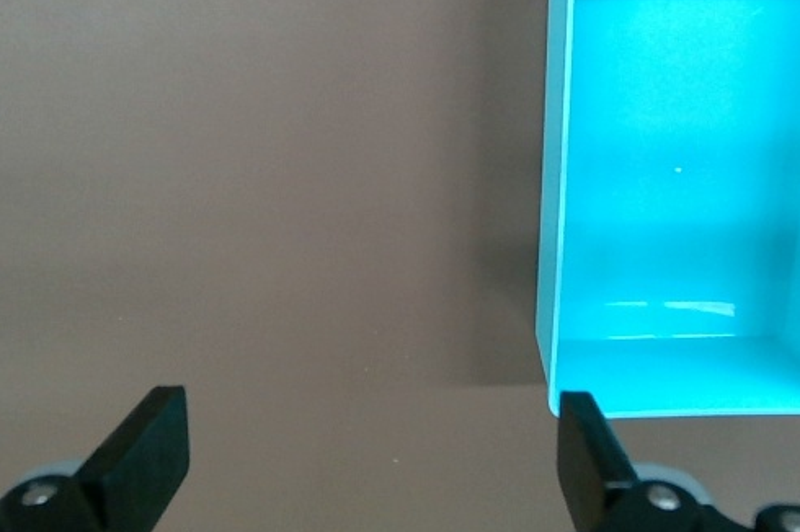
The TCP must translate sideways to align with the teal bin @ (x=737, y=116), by 27.0 centimeters right.
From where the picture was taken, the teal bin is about 50.8 centimeters away.
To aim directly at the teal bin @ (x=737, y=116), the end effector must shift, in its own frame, up.
